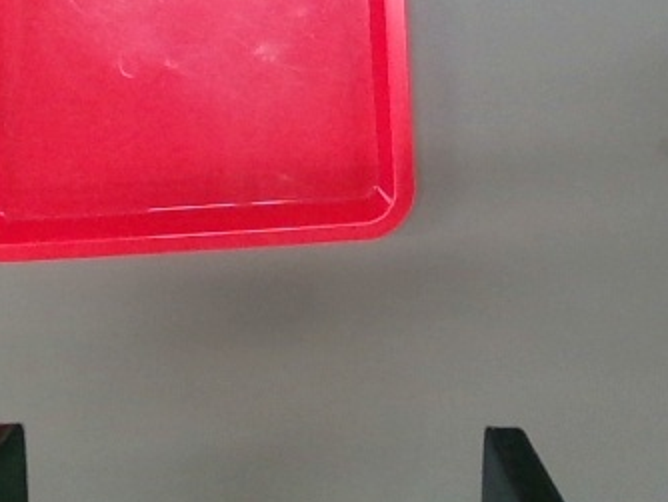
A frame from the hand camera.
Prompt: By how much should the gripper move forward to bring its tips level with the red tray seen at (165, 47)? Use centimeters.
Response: 39.5 centimeters

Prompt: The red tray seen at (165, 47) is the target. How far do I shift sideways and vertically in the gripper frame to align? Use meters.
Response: Left 0.090 meters; up 0.101 meters

